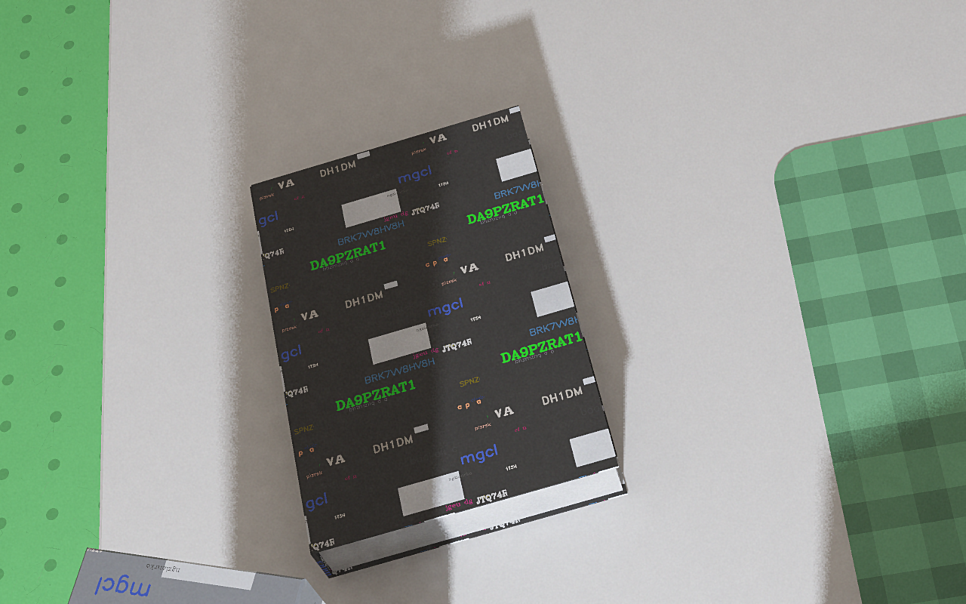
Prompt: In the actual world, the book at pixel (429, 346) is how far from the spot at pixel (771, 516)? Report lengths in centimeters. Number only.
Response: 15.7

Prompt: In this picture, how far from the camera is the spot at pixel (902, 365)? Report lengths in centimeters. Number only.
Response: 72.6

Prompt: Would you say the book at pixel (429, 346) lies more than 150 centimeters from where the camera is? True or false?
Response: false

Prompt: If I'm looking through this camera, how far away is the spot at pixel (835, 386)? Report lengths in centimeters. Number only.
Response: 72.7

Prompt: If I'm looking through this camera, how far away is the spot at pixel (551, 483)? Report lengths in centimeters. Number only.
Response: 70.3

